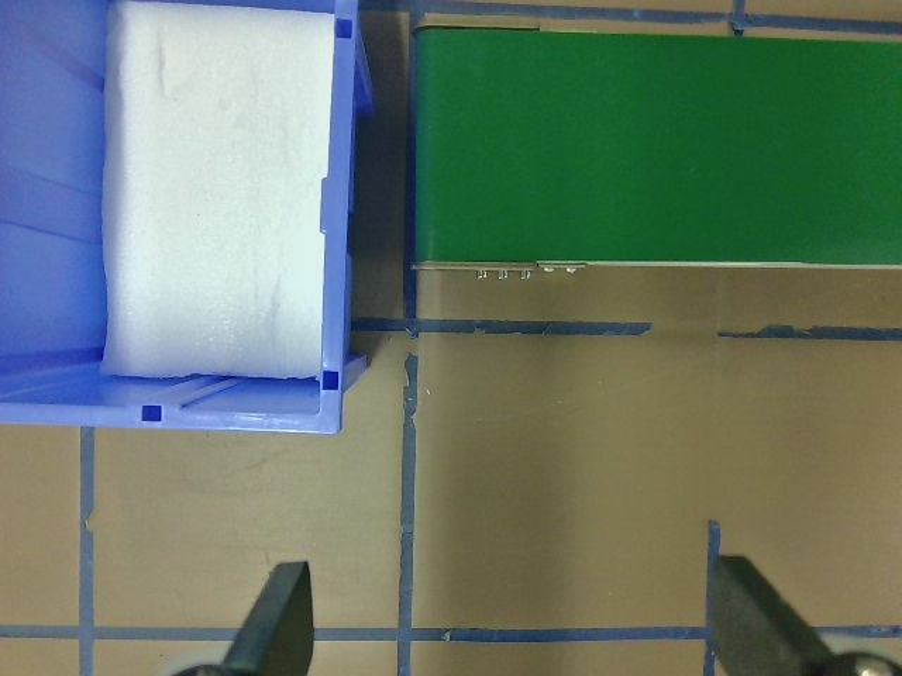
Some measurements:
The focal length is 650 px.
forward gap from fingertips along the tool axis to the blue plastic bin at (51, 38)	253 millimeters
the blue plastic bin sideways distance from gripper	left 257 millimeters
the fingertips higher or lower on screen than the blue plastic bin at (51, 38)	lower
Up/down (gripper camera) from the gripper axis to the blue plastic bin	up
